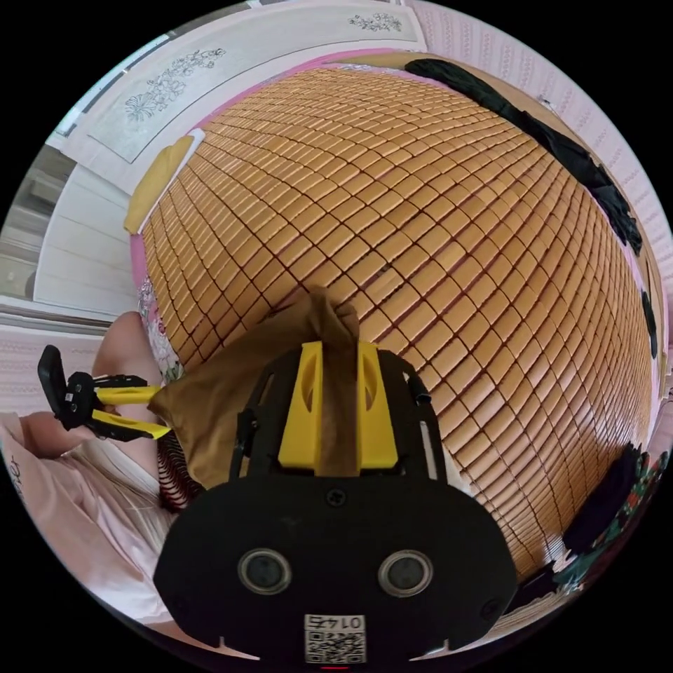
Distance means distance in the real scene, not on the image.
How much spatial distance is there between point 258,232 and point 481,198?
30.4 cm

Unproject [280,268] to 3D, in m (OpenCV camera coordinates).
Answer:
(-0.066, -0.084, 0.208)

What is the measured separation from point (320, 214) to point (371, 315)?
0.460ft

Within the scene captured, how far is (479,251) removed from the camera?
0.177 meters

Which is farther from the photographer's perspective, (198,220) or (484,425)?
(198,220)

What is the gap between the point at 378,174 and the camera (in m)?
0.201

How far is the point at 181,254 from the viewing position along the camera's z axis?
0.247 m

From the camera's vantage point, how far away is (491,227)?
0.174 m

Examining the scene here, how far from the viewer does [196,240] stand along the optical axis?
9.51 inches

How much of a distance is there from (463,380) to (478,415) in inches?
1.71

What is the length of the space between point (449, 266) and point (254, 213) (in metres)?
0.259

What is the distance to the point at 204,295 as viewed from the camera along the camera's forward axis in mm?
225

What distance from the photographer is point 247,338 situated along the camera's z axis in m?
0.188

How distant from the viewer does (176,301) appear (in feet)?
0.779

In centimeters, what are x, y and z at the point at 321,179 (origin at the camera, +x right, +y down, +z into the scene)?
(-2.2, -22.2, 21.3)

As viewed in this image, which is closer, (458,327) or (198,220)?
(458,327)

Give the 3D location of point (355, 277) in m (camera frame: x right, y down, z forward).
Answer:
(0.018, -0.067, 0.195)

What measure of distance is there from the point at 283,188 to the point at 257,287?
0.154 metres

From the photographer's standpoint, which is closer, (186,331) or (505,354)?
(505,354)

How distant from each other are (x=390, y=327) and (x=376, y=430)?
133 mm

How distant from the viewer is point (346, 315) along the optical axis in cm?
18.8
